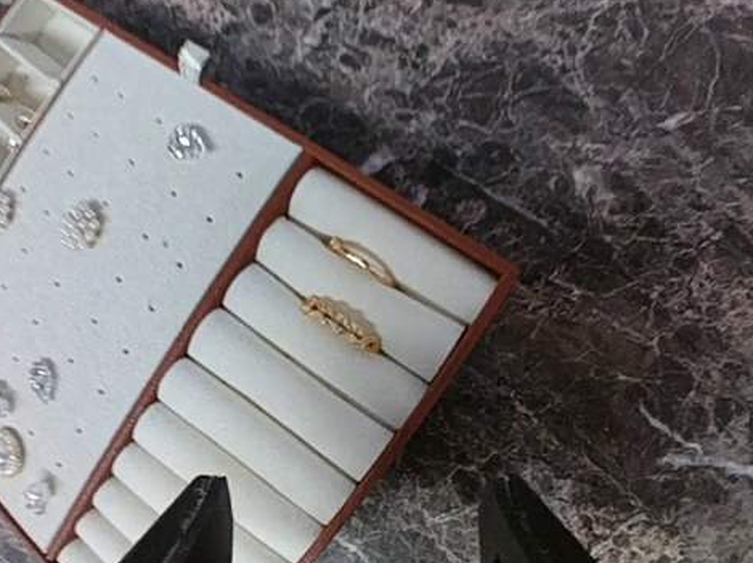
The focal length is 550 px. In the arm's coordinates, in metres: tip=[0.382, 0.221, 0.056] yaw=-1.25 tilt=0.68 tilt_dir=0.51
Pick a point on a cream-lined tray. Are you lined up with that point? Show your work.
Cream-lined tray: at (199, 336)
Where the gripper would land if lowered straight down: (375, 469)
Offset right in the image ≈ -0.046 m
Offset up in the image ≈ 0.032 m
Image right, in the arm's axes = (cos(yaw), sin(yaw)) = (cos(-1.25), sin(-1.25)) = (0.315, -0.949)
Image up, in the arm's axes = (-sin(yaw), cos(yaw)) = (0.949, 0.315)
Move = offset right * image right + offset up * image up = -0.046 * (0.315, -0.949) + 0.032 * (0.949, 0.315) = (0.016, 0.054) m
Target = tip + move = (0.382, 0.221) + (0.016, 0.054) = (0.398, 0.275) m
Distance to move = sqrt(0.016^2 + 0.054^2) = 0.056 m
Lined up (within 0.02 m)? 0.056 >= 0.02, so no
